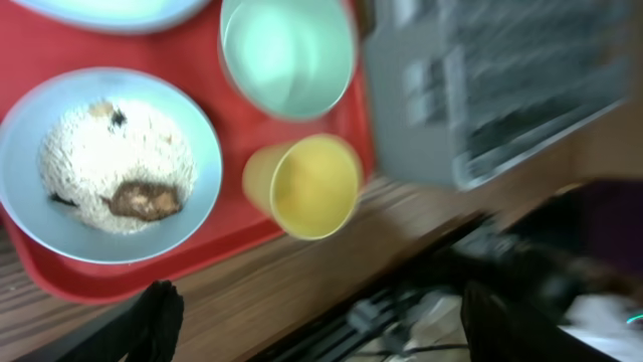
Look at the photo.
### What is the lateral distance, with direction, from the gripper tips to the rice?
Left 15.7 cm

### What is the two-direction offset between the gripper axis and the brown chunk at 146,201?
Left 12.5 cm / down 4.2 cm

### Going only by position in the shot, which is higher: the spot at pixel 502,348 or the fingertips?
The fingertips

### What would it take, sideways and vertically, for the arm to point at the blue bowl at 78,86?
Left 15.2 cm / up 3.7 cm

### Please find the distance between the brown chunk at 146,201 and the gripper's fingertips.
~18.5 cm

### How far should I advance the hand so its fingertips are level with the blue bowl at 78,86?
~13.6 cm

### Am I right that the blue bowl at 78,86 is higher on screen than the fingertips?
Yes

